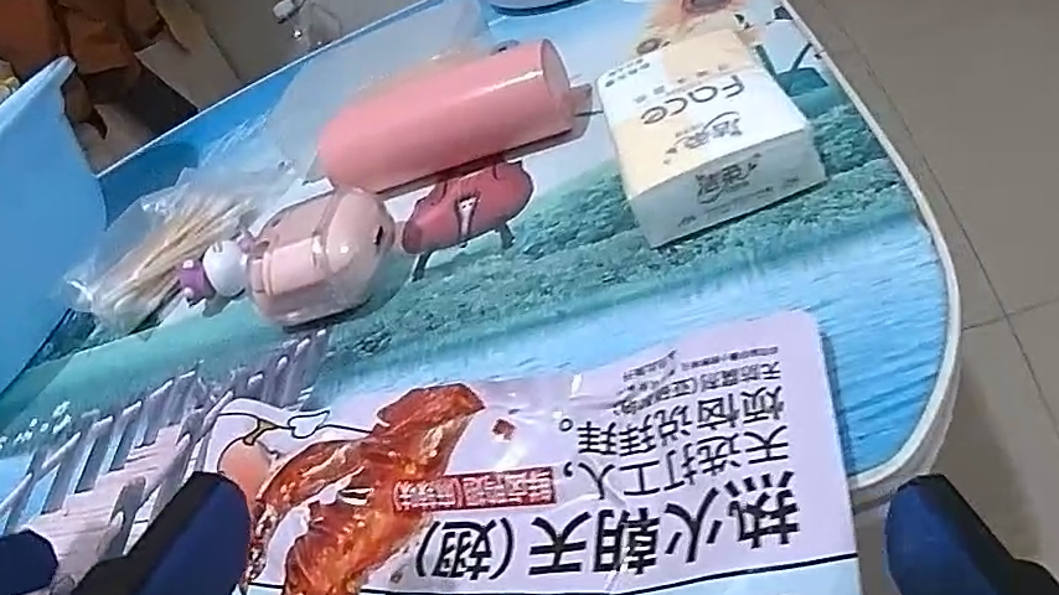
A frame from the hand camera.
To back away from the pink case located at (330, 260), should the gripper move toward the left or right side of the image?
right
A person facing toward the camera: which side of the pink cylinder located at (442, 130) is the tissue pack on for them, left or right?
left
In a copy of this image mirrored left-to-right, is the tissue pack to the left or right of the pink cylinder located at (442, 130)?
left
